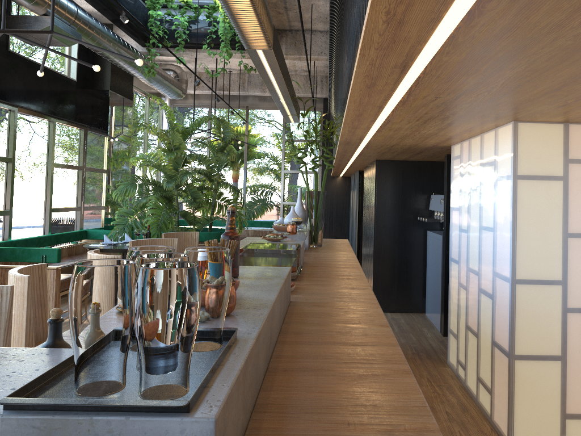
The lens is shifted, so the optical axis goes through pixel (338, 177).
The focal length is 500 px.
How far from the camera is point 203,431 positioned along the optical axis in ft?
2.39

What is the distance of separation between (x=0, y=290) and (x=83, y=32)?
5.35 metres

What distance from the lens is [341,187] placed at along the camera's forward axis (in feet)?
42.1

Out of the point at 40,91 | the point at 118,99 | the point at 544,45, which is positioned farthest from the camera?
the point at 118,99

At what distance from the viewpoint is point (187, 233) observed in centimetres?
521

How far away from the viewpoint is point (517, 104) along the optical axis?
2.61m

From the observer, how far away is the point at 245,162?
13.0 meters

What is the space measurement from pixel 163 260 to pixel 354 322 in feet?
3.76

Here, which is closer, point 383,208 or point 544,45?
point 544,45

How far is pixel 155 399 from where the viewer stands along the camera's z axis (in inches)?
30.6

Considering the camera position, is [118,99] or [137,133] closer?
[118,99]

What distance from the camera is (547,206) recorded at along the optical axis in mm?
3159

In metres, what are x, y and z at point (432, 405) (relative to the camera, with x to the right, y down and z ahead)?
(0.70, 1.68, 3.73)

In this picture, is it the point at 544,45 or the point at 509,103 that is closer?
the point at 544,45

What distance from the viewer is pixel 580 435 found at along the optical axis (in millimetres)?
3112

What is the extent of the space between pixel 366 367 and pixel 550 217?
2.16 meters

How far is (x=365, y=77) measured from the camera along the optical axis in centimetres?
211

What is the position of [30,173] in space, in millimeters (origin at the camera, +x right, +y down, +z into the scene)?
(-4434, -61, 7261)

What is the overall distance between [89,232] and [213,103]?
534 cm

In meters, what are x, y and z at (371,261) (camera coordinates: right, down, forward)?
(0.45, 1.16, 6.94)

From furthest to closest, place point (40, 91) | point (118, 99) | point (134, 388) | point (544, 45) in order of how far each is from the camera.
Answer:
1. point (118, 99)
2. point (40, 91)
3. point (544, 45)
4. point (134, 388)

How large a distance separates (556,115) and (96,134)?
8.01 metres

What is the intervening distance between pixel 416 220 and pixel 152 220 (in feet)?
14.3
